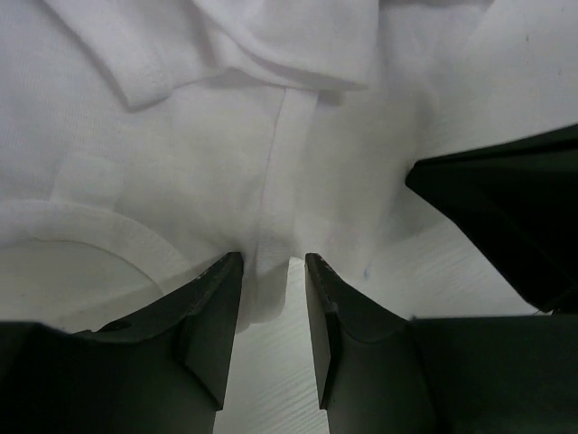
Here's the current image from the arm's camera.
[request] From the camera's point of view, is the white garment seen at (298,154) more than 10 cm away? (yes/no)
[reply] Yes.
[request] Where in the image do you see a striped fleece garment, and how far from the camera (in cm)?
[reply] No striped fleece garment visible.
